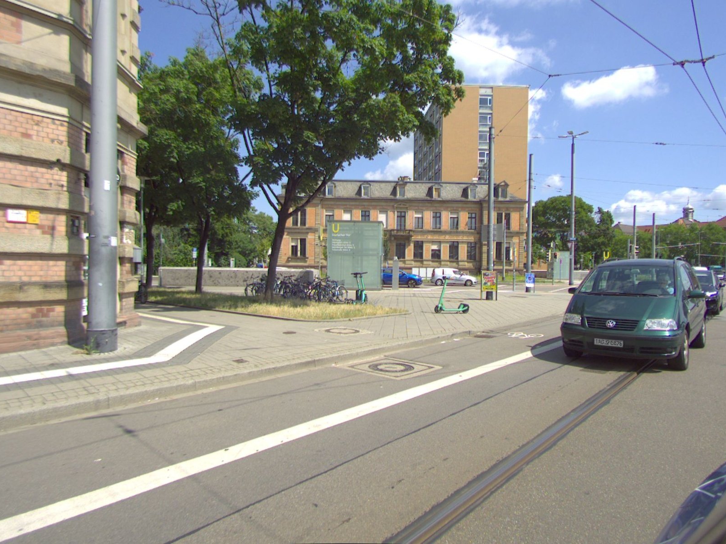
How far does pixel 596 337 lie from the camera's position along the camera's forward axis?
735 cm

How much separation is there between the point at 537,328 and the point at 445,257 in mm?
54594

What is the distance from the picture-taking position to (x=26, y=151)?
6369 mm

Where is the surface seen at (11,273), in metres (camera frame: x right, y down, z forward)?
(-5.09, 0.02, 6.35)

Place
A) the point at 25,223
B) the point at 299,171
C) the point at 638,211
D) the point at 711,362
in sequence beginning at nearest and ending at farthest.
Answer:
the point at 25,223, the point at 711,362, the point at 299,171, the point at 638,211

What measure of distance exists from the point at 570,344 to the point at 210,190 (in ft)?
46.0

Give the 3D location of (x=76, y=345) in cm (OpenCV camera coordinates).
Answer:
(-441, 109, 680)

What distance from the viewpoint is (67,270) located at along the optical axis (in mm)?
6899

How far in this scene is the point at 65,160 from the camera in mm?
6758

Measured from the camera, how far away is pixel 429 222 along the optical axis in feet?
215

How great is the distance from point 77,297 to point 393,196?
59.5 meters

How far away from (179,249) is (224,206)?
1757 inches

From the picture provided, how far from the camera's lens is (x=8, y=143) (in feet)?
20.4

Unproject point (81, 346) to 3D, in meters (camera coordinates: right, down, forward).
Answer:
(-4.29, 1.09, 6.74)

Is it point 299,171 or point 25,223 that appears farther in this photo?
point 299,171

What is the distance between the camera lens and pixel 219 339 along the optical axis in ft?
25.8

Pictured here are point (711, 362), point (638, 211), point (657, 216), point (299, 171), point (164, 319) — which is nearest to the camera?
point (711, 362)

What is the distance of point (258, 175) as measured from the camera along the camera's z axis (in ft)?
45.7

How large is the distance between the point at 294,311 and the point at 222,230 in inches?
2048

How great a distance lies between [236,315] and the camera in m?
12.6

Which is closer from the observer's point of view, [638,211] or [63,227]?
[63,227]

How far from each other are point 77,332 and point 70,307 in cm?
40
